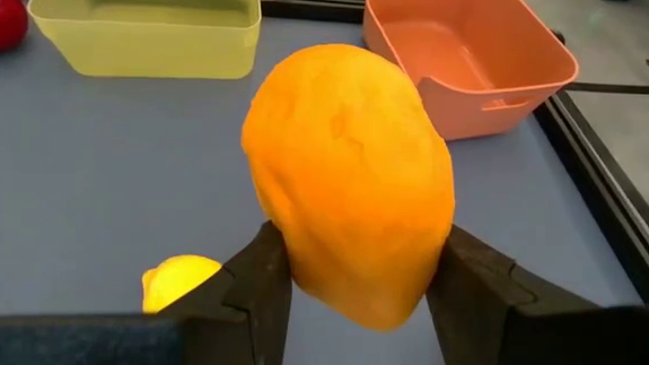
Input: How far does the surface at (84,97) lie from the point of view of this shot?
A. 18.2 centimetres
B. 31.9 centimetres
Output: B.
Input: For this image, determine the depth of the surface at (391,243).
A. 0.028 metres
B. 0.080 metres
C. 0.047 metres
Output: B.
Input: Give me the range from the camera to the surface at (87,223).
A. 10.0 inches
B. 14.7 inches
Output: A.
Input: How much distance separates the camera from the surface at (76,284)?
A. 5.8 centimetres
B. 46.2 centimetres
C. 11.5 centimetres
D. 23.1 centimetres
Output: D.
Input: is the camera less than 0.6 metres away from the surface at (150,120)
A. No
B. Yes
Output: B.
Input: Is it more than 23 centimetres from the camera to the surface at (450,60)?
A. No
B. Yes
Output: B.
